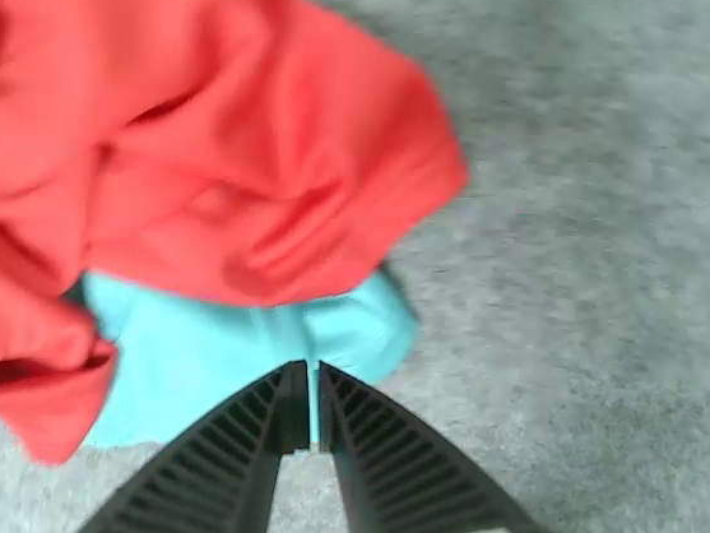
Input: How far does the camera sit from the turquoise shirt at (x=217, y=356) in meters? Round it.
Output: The depth is 0.21 meters.
Input: Please report the distance between the lens and pixel (x=432, y=70). (in meters) Round it.
Output: Its depth is about 0.22 meters.
Input: Estimate depth: the red shirt at (x=191, y=163). (in meters) Round it.
Output: Somewhere near 0.17 meters.
Input: depth of pixel (x=167, y=1)
(in meters) Round it.
Output: Approximately 0.17 meters.
